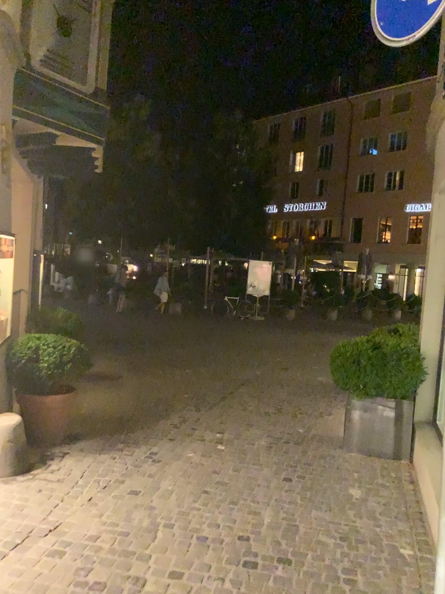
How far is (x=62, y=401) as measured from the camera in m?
4.54

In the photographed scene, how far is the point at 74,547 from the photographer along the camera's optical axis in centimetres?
285

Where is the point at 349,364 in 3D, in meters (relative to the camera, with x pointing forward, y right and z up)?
(4.92, 1.28, -0.73)

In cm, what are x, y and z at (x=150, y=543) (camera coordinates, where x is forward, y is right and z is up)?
(295, -42, -150)

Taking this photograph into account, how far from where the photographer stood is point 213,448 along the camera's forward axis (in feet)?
15.2

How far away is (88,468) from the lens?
4.03m

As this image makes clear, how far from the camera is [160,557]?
2.81 meters

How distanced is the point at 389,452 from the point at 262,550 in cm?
224

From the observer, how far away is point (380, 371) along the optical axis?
4.66 m

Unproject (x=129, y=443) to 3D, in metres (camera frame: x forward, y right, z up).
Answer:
(4.66, -0.86, -1.44)

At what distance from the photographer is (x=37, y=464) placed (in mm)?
4078

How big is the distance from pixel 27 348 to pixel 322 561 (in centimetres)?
298

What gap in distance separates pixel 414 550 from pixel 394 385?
1.73 m

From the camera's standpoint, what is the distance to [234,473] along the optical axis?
13.3 ft

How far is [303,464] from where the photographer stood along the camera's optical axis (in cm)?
436
